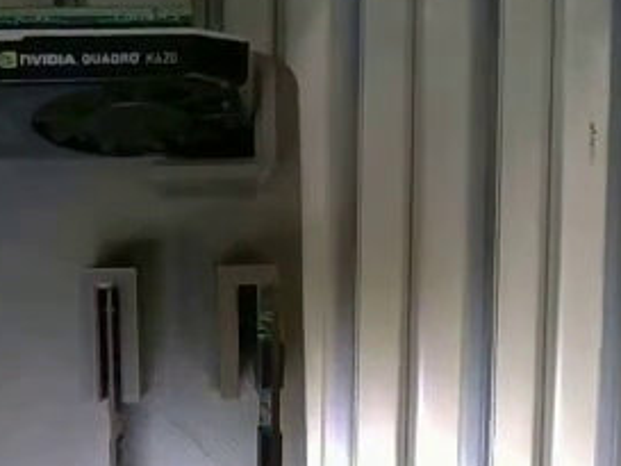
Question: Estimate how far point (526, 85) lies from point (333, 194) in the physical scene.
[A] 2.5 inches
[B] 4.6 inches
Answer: A

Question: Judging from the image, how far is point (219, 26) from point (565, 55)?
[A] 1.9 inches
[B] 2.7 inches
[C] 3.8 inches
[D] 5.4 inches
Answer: C

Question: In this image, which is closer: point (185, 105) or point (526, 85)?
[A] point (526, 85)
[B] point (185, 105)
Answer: B

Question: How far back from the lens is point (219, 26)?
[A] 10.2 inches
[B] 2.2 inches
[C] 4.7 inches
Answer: A

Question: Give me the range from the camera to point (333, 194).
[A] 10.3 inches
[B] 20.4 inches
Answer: A

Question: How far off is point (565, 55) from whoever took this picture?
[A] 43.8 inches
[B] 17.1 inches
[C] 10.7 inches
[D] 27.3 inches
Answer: C

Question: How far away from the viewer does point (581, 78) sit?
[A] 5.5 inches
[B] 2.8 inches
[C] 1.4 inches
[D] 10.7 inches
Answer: D

